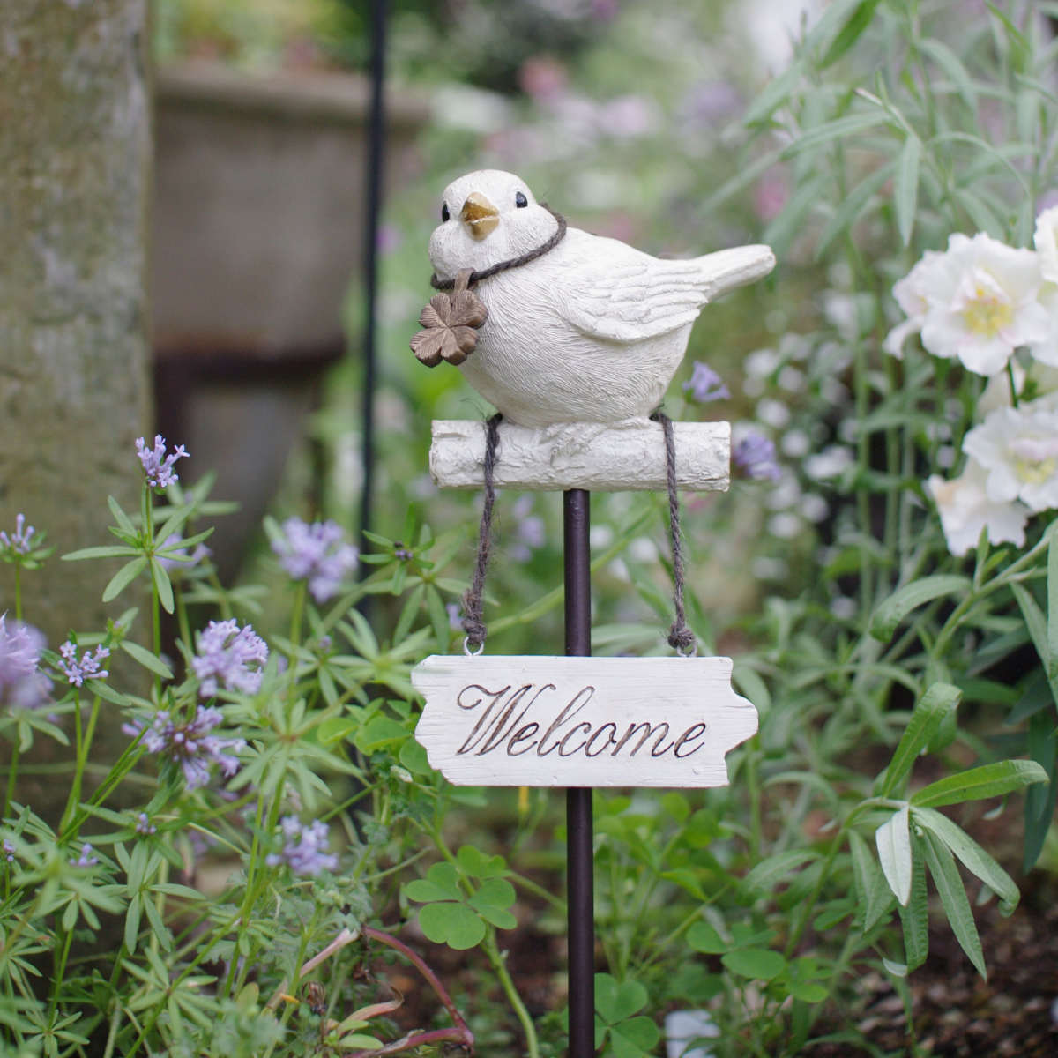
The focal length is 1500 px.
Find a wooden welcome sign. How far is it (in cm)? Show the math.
Position in the image: (580, 721)
Endpoints: (421, 718), (755, 725)
Size in pixels = √((755 - 421)² + (725 - 718)²) = 334 px
True size ≈ 14.0 cm
Distance from the camera = focal length · true size / size in pixels = 1500 · 14.0 / 334 = 62.9 cm
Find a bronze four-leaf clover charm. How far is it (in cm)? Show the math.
Position in the image: (450, 324)
Endpoints: (428, 366), (473, 271)
Size in pixels = √((473 - 428)² + (366 - 271)²) = 105 px
True size ≈ 4.3 cm
Distance from the camera = focal length · true size / size in pixels = 1500 · 4.3 / 105 = 61.4 cm
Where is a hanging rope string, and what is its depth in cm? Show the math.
Position in the image: (681, 623)
Endpoints: (661, 412), (684, 655)
Size in pixels = √((684 - 661)² + (655 - 412)²) = 244 px
True size ≈ 10.7 cm
Distance from the camera = focal length · true size / size in pixels = 1500 · 10.7 / 244 = 65.8 cm
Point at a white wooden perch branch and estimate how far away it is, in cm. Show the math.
Position in the image: (582, 457)
Endpoints: (429, 455), (728, 457)
Size in pixels = √((728 - 429)² + (457 - 455)²) = 299 px
True size ≈ 13.1 cm
Distance from the camera = focal length · true size / size in pixels = 1500 · 13.1 / 299 = 65.7 cm
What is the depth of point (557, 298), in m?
0.629
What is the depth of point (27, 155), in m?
0.779
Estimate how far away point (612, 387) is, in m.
0.646
